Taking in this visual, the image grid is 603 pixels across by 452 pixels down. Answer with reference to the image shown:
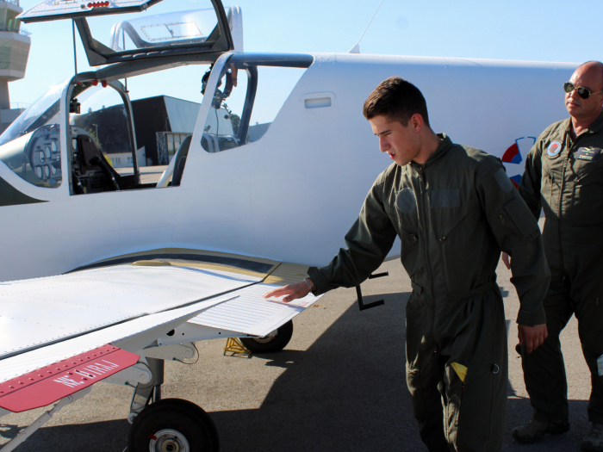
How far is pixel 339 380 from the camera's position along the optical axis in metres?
3.65

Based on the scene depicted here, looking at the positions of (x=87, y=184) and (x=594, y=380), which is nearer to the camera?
(x=594, y=380)

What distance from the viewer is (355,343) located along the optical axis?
14.1 feet

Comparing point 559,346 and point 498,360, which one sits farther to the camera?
point 559,346

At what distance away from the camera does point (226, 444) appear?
2908 mm

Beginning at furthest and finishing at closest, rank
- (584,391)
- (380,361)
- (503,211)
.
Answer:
(380,361) → (584,391) → (503,211)

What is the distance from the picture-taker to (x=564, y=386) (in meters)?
2.65

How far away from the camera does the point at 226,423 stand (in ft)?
10.3

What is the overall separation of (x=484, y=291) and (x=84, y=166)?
353 cm

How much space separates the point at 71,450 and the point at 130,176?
2.50 meters

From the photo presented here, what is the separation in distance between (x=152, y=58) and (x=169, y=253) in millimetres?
1596

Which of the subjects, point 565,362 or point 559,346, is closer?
point 559,346

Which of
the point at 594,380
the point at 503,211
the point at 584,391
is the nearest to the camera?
the point at 503,211

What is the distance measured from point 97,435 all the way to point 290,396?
1.22 m

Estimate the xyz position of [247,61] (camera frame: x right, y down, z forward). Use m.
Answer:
(-0.39, -1.20, 3.66)

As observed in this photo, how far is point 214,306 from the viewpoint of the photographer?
2622 millimetres

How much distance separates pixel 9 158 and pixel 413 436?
3394 mm

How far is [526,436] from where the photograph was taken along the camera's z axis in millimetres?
2647

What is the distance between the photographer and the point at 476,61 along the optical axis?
3798 millimetres

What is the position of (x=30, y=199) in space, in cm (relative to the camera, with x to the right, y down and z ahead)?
(-193, -19, 367)

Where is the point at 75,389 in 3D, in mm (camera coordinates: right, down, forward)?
(-738, 536, 1675)

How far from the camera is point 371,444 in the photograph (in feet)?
9.12

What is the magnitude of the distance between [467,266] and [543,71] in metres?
2.72
